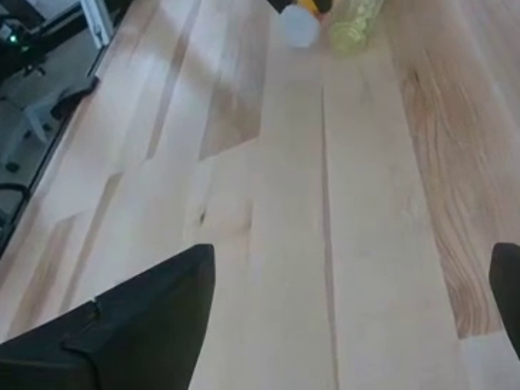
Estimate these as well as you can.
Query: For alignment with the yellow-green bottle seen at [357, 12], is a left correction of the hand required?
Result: no
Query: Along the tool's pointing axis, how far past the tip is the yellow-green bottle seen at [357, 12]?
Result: 21.2 cm
